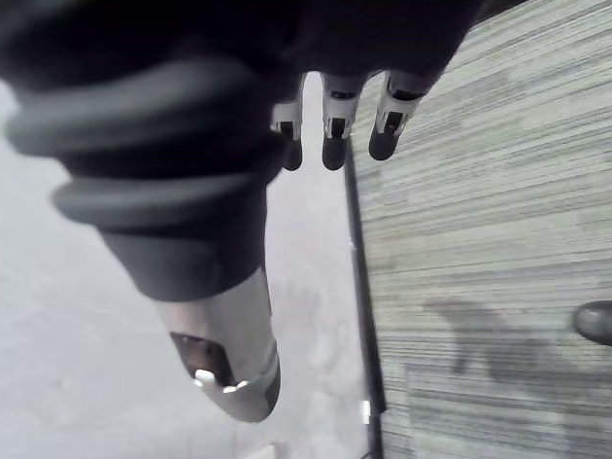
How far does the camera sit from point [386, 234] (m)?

0.727 m

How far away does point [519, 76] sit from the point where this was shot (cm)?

63.1 cm

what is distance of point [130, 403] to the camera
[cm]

27.2 cm

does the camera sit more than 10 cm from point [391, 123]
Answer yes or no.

yes

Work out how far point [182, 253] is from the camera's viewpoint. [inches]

2.0 in

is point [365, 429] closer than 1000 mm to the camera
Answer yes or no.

yes

